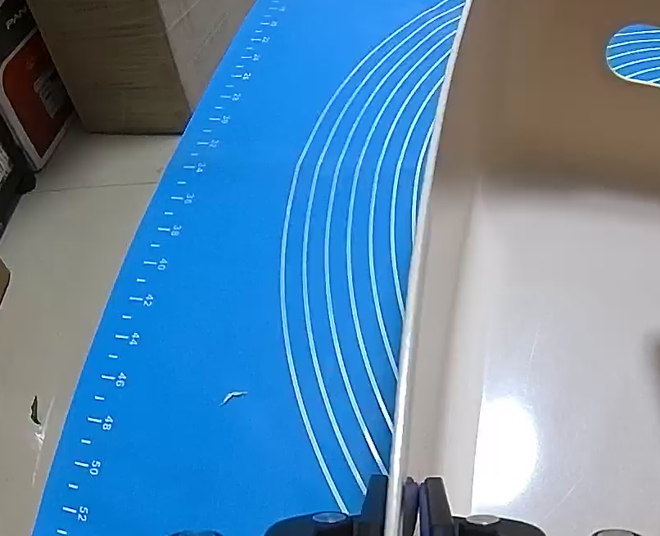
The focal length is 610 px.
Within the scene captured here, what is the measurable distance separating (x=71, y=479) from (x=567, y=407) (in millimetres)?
199

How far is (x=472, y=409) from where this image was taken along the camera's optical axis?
217mm

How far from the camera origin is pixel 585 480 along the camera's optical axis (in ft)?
0.651

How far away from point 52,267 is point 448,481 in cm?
83.4

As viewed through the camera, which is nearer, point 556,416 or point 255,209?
point 556,416

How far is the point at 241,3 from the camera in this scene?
102.3cm

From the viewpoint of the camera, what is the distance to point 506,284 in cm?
24.9

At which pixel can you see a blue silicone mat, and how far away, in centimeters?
(261, 267), 27.0 centimeters

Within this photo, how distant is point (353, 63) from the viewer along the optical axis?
13.80 inches

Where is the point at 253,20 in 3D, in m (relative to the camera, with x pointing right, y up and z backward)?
(-0.055, 0.169, -0.391)

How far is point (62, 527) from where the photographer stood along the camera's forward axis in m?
0.210

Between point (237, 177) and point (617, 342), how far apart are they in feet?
0.640

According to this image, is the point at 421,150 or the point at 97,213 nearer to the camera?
the point at 421,150

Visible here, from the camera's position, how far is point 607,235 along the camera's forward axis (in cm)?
26.0

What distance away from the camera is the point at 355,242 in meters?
0.272

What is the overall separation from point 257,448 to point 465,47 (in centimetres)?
15.8

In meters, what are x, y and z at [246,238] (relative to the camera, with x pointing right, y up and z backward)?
(-0.039, 0.014, -0.280)

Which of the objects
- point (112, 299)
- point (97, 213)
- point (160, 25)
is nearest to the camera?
point (112, 299)
